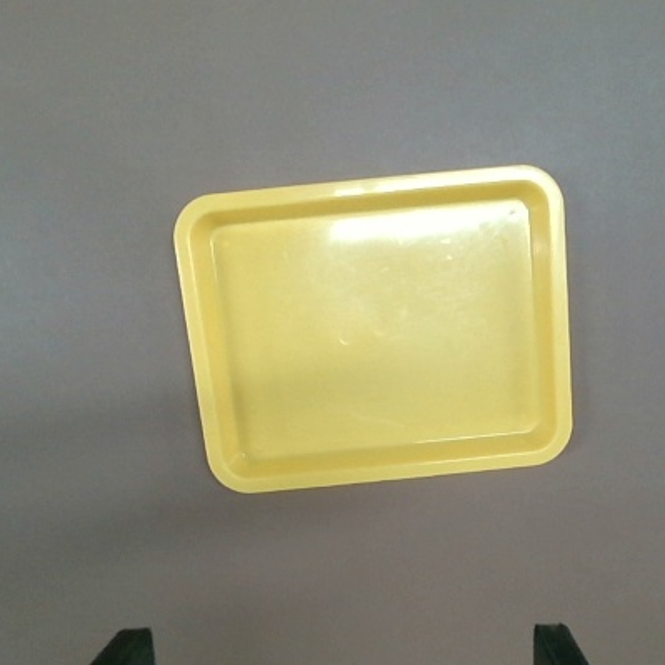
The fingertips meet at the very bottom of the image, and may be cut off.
How far left or right of the fingertips is the yellow tray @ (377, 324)? Right: 0.6cm.
In gripper-forward terms, how far away is the yellow tray from the tips? 43.8cm.
